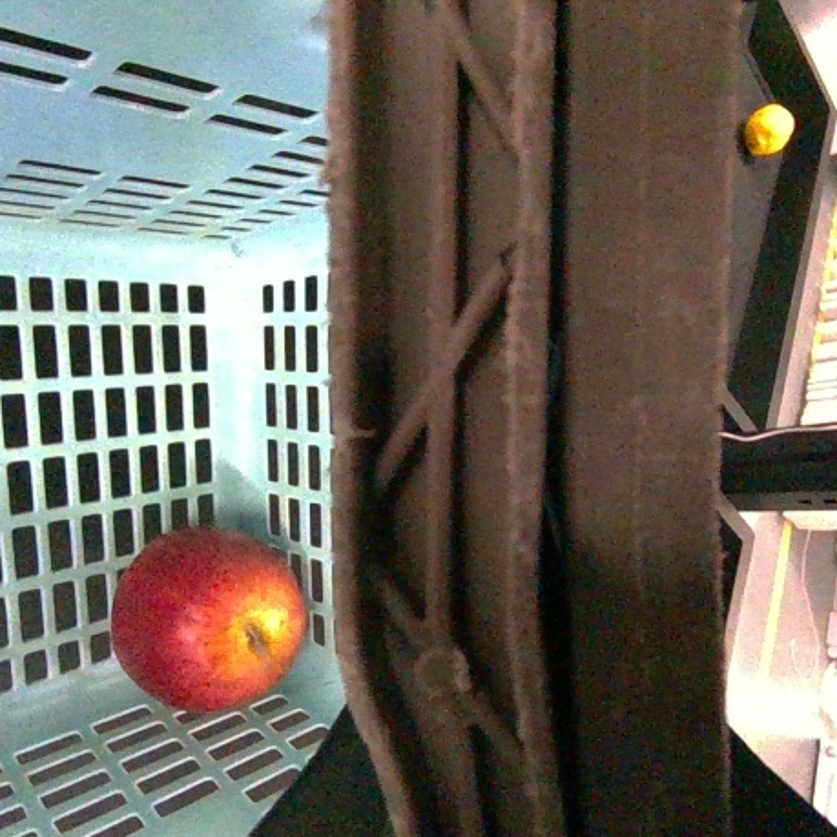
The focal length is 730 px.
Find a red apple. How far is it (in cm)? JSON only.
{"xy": [208, 606], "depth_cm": 27.6}
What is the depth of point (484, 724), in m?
0.069
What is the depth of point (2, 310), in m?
0.270
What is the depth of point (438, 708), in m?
0.070
